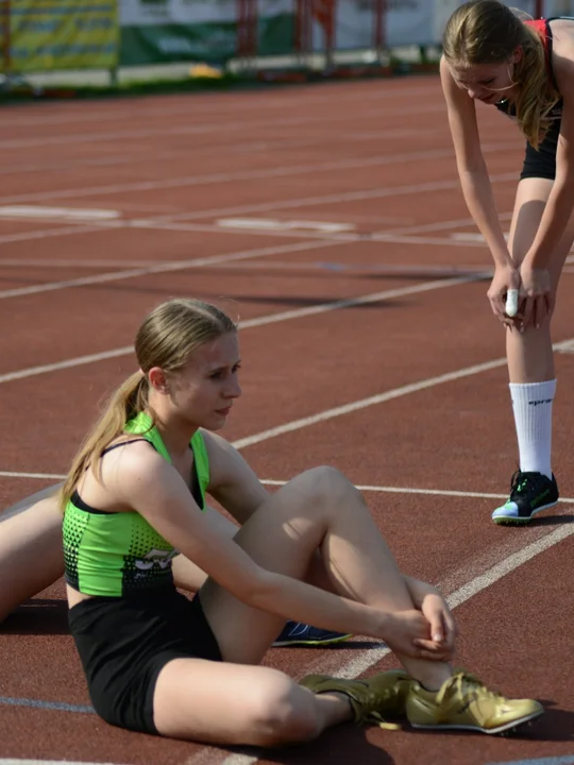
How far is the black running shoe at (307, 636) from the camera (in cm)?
975.8
